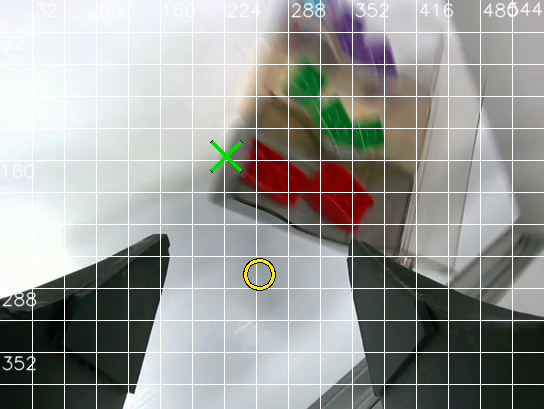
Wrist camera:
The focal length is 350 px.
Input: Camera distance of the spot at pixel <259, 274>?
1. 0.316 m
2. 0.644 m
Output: 1. 0.316 m
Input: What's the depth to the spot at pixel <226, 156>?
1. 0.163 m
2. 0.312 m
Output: 2. 0.312 m
